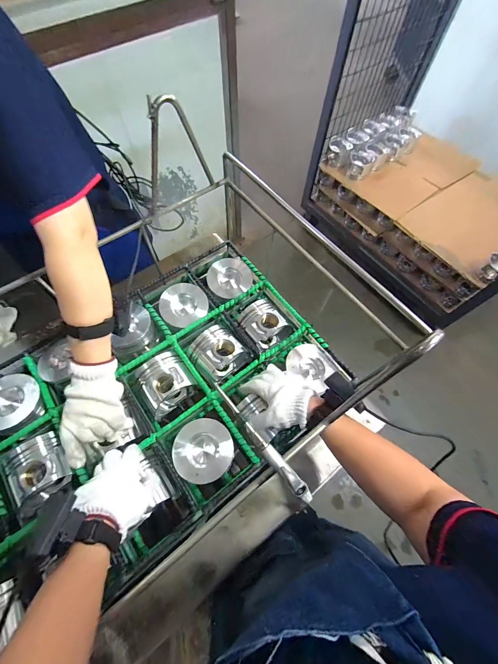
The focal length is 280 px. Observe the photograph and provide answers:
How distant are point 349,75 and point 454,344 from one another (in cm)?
129.1

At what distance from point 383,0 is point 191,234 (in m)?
1.11

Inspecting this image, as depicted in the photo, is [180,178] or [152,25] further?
[180,178]

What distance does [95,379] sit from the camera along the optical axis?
0.46 meters

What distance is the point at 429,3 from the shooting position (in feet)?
4.13

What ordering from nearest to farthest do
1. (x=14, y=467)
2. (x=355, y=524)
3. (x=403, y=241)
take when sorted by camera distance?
(x=14, y=467) → (x=355, y=524) → (x=403, y=241)

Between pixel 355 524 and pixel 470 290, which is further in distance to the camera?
pixel 470 290

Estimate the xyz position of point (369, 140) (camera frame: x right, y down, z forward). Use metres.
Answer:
(0.616, -0.980, 1.416)

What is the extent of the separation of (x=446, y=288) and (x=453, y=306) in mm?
107

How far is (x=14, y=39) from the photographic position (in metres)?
0.41

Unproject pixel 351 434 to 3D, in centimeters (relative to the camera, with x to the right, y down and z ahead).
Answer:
(15.2, 15.2, 41.2)

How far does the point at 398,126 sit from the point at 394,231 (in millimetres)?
645

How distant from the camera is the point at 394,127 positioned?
57.89 inches

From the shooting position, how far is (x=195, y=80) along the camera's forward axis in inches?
37.49

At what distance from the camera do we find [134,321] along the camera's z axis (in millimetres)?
626

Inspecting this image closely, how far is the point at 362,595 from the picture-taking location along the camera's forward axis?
0.734 feet

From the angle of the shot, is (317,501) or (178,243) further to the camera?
(178,243)

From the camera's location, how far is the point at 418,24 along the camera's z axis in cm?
131.9

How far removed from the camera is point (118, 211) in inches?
25.72

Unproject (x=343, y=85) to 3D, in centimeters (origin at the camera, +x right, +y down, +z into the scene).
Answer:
(39.6, -103.9, 116.3)

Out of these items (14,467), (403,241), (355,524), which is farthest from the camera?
(403,241)

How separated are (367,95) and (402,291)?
97.5 cm

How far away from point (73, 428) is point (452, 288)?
1.44 metres
